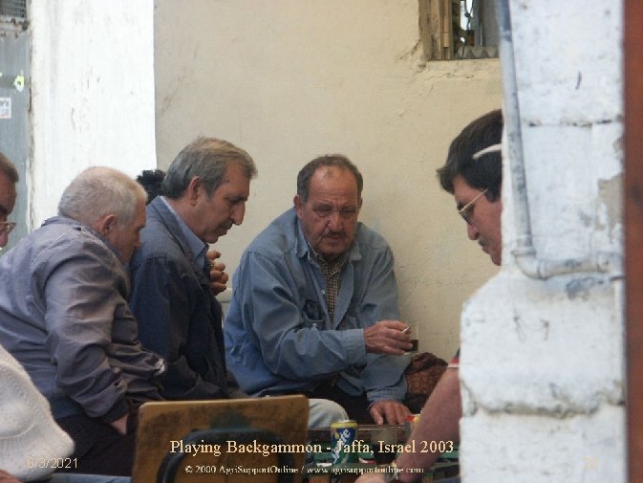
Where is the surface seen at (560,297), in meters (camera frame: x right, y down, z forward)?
(0.48, 0.11, 4.11)

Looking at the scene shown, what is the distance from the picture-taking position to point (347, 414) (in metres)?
7.32

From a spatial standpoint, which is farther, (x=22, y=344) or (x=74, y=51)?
(x=74, y=51)

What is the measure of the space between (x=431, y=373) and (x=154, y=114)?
1462 millimetres

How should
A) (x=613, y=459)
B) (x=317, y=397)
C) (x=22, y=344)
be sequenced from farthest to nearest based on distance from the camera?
(x=317, y=397), (x=22, y=344), (x=613, y=459)

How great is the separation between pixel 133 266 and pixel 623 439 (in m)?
2.91

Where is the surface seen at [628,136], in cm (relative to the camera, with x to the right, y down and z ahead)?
(61, -21, 405)

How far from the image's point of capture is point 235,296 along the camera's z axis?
7.50m

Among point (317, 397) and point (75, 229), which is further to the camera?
point (317, 397)

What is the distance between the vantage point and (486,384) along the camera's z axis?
4199 mm

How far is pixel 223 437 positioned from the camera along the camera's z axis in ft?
16.2

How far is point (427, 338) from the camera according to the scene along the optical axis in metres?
7.65

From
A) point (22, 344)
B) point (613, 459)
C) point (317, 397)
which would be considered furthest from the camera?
point (317, 397)

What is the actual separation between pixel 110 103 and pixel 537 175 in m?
3.84

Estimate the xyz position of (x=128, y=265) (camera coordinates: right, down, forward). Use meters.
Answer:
(-0.63, 0.08, 6.68)

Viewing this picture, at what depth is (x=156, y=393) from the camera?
20.9 ft

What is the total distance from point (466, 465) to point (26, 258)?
2085 millimetres

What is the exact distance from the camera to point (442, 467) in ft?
17.6

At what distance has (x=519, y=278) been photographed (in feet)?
13.7

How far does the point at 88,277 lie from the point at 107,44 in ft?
6.80

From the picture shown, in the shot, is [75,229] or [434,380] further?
[434,380]

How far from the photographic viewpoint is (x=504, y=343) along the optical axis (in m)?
4.18

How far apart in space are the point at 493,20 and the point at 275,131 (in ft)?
3.01
